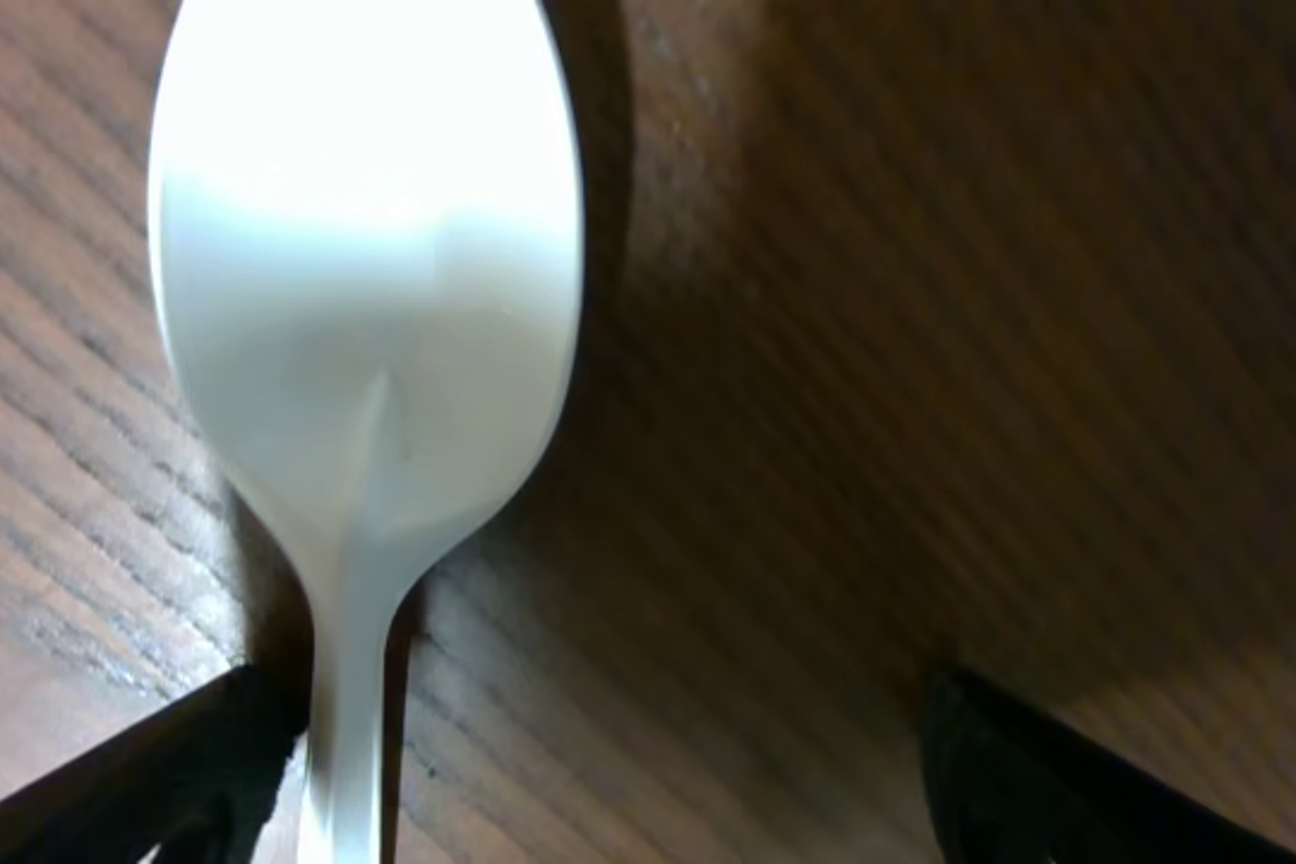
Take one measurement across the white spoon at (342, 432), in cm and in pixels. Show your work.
True size ~ 3.5 cm
Opposite edges: (202, 432), (550, 432)
Size in pixels = 550 - 202 = 348 px
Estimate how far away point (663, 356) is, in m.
0.083
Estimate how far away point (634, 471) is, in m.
0.088
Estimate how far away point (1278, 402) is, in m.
0.085
